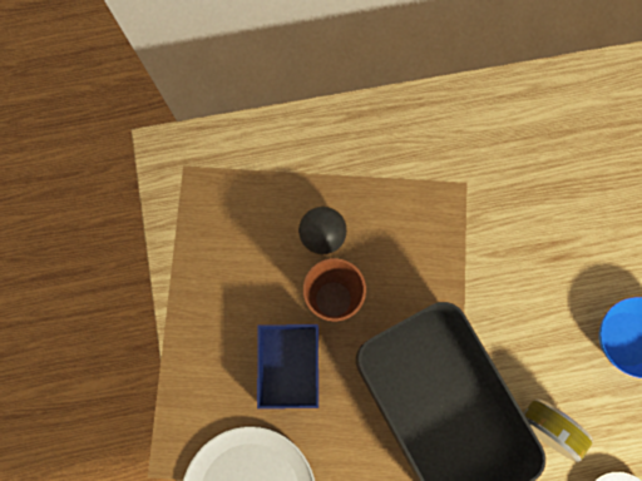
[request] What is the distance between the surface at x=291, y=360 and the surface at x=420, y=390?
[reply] 179 mm
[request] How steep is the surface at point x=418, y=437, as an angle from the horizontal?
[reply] 0 degrees
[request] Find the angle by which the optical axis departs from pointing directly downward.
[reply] 12 degrees
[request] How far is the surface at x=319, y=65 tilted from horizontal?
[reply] 90 degrees
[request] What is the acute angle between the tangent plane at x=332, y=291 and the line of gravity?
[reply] 89 degrees
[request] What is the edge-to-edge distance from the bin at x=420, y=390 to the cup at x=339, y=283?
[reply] 37 mm
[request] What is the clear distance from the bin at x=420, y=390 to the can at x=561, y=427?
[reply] 6 mm
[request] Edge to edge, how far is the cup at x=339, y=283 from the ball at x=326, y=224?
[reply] 29 mm
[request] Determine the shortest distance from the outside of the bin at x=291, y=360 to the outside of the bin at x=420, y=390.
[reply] 50 mm
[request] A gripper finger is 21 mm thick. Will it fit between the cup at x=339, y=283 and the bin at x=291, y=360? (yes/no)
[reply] no
